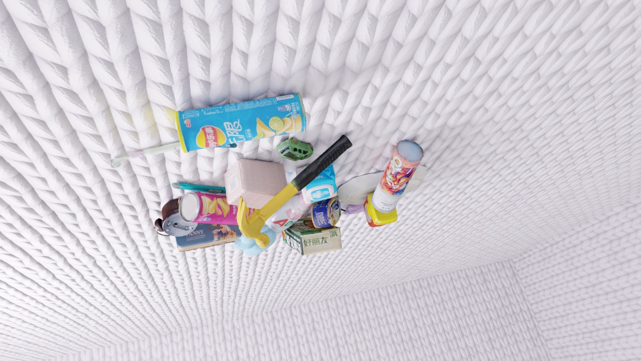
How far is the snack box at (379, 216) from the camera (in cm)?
127.7
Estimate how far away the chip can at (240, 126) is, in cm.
78.2
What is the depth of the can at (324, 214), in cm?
125.0
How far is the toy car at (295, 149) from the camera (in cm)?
96.8
